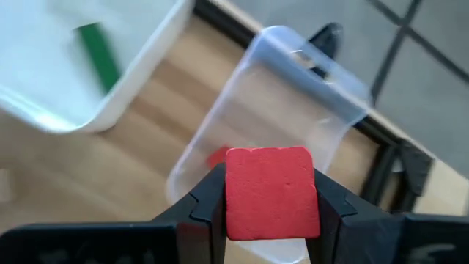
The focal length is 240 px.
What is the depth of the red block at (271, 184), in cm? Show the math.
Actual size ≈ 3.0 cm
Endpoints: (270, 147), (273, 239)
Size in pixels = √((273 − 270)² + (239 − 147)²) = 92 px
Distance from the camera = focal length × actual size ÷ size in pixels = 240 × 3.0 ÷ 92 = 7.8 cm
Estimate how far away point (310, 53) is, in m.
0.248
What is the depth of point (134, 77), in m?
0.216
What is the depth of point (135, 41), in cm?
27.2
